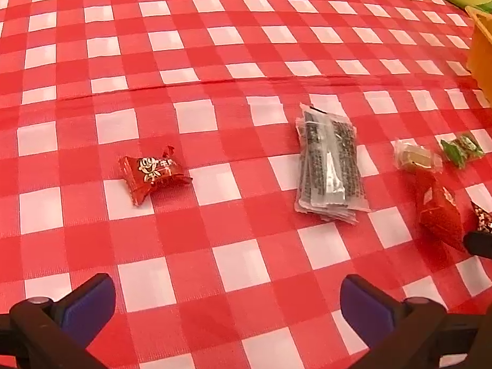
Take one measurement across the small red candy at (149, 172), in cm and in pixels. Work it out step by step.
Actual size ≈ 3.4 cm
Opposite edges: (126, 183), (176, 162)
Size in the image = √((176 - 126)² + (183 - 162)²) = 54 px
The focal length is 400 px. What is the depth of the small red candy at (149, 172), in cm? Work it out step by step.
Distance from the camera = focal length × actual size / size in the image = 400 × 3.4 / 54 = 25.2 cm
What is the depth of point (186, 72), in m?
0.31
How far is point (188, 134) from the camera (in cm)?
27.1
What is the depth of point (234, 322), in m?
0.21
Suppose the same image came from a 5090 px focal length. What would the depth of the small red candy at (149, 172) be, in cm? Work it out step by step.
Distance from the camera = focal length × actual size / size in the image = 5090 × 3.4 / 54 = 320.5 cm
